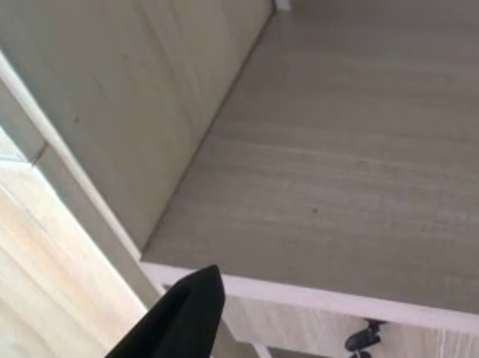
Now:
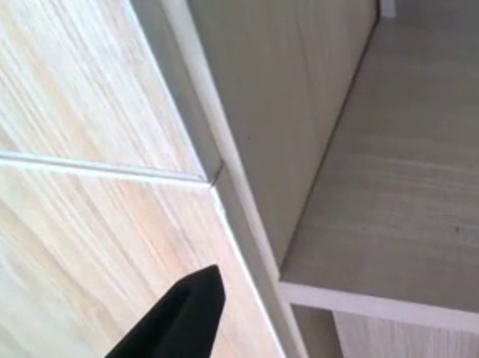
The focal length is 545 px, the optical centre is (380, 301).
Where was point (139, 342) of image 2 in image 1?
on the gripper
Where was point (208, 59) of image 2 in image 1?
[0, 43]
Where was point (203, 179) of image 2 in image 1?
[23, 159]
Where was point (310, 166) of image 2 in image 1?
[178, 152]
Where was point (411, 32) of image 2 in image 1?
[300, 25]
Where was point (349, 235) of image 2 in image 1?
[212, 217]
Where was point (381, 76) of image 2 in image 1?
[265, 66]
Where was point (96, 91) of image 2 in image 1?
out of view
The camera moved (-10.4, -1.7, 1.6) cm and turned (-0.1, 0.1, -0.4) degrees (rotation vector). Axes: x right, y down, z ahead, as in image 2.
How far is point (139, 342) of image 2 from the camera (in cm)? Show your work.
In image 1: it moves with the camera, so can't triangulate
Estimated depth ≈ 9.8 cm
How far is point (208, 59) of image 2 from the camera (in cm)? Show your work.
In image 1: (0, 43)
Lens distortion: too large to triangulate
Estimated depth ≈ 23.8 cm
